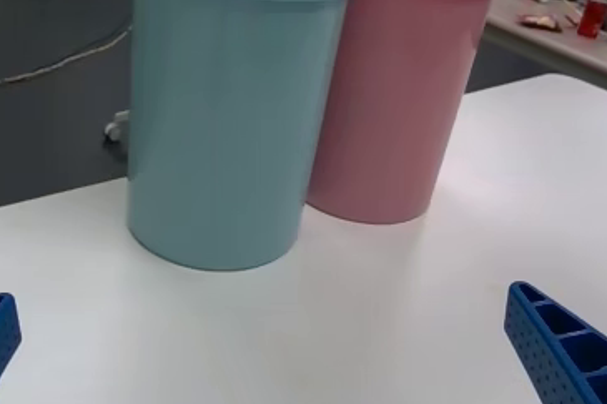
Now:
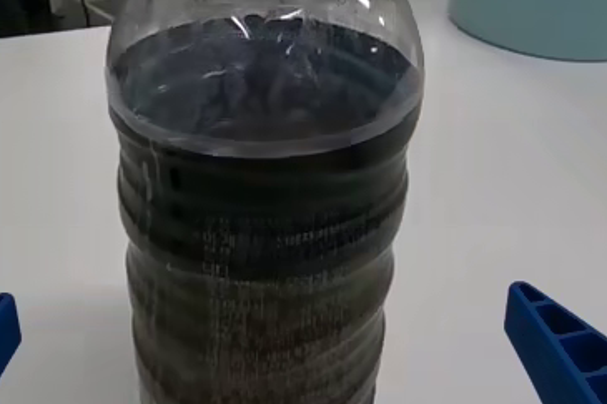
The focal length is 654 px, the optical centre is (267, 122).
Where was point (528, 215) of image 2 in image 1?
out of view
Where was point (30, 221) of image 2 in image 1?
out of view
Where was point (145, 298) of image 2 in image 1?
out of view
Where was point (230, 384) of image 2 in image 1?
out of view
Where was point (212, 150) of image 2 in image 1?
out of view
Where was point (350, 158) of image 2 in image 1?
out of view
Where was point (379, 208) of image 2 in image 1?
out of view
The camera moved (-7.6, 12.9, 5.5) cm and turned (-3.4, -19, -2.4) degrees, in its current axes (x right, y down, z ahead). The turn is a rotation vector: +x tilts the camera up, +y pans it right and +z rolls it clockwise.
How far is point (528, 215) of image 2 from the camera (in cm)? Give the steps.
In image 1: out of view, so can't triangulate
Estimated depth ≈ 29.0 cm
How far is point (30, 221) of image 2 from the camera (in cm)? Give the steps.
In image 1: out of view, so can't triangulate
Estimated depth ≈ 28.5 cm
